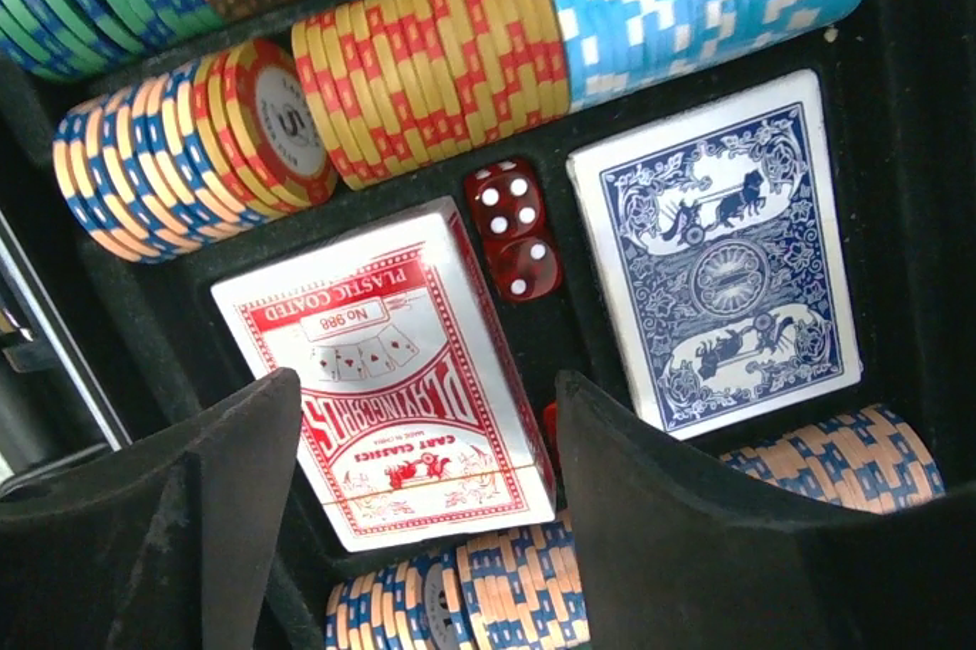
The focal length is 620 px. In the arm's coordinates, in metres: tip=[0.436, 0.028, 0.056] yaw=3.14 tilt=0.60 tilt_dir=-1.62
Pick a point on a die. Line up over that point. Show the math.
Die: pixel (502, 191)
Spot straight below the gripper: (426, 367)
Offset right in the image ≈ 0.020 m
Offset up in the image ≈ 0.043 m
Image right, in the arm's axes = (cos(yaw), sin(yaw)) = (cos(3.14), sin(3.14)) = (-1.000, 0.002)
Image up, in the arm's axes = (-sin(yaw), cos(yaw)) = (-0.002, -1.000)
Move = offset right × image right + offset up × image up = 0.020 × (-1.000, 0.002) + 0.043 × (-0.002, -1.000) = (-0.020, -0.043) m
Target = tip + move = (0.436, 0.028) + (-0.020, -0.043) = (0.416, -0.015) m
Distance to move = √((-0.020)² + (-0.043)²) = 0.047 m
Lined up to begin with (within 0.02 m)? 0.047 ≥ 0.02, so no
